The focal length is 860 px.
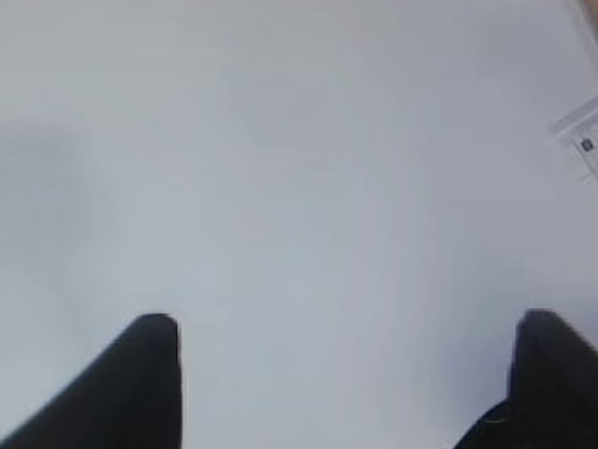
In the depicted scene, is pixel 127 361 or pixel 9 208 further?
pixel 9 208

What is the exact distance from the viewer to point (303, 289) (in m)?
0.39

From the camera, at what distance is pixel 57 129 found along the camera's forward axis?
39.0 cm

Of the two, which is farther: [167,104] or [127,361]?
[167,104]

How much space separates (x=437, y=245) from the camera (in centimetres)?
40.1

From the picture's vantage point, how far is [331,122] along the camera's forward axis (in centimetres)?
40.2

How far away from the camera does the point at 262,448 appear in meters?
0.39

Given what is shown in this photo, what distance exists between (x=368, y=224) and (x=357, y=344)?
5.4 centimetres

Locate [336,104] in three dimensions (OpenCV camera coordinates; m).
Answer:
(0.018, -0.056, 0.403)

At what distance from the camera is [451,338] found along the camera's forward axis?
398 millimetres

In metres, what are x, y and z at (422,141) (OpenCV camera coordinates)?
(0.059, -0.039, 0.405)

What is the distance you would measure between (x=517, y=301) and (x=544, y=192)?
53 millimetres

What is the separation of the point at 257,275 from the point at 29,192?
107 millimetres

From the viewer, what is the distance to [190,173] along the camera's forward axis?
39.4cm

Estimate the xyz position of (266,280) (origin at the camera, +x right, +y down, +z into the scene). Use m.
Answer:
(-0.014, 0.025, 0.393)

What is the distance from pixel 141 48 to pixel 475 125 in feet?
0.53

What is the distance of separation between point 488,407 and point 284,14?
0.668ft

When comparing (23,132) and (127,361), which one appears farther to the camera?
(23,132)

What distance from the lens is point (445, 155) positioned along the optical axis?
405mm

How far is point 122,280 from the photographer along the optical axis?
1.269ft

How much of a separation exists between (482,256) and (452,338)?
0.04 metres
